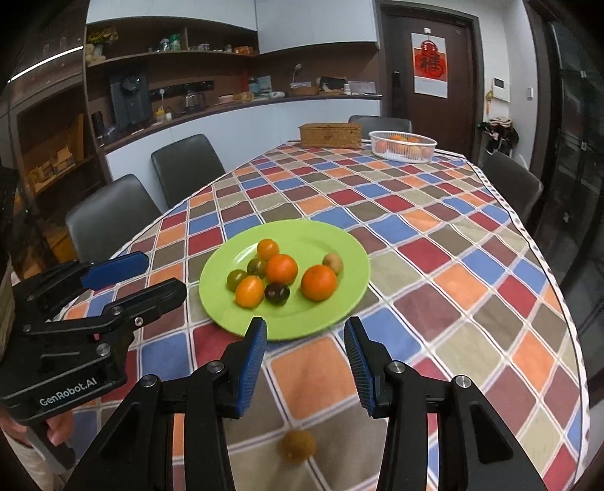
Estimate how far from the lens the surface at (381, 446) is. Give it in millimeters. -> Close to 134 millimeters.
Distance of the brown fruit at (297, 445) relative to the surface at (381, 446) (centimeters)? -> That's roughly 6.9 centimeters.
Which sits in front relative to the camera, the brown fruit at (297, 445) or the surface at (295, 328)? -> That's the brown fruit at (297, 445).
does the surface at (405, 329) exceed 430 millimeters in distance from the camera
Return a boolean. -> False
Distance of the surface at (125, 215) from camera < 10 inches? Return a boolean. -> False
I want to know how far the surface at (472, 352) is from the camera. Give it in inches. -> 7.2 inches from the camera.
